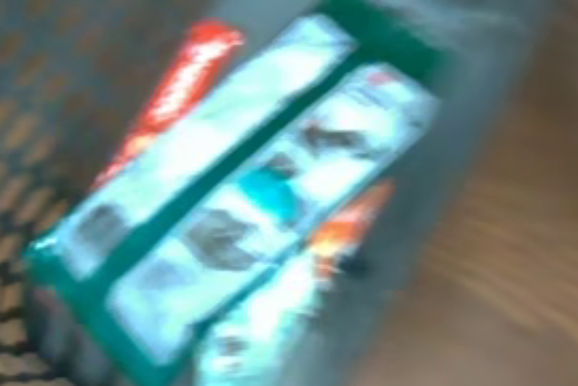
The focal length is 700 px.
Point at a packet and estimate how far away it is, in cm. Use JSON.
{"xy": [188, 229], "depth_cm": 43.4}
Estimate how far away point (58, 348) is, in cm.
47.5
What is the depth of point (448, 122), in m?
0.217
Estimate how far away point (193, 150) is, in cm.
46.2
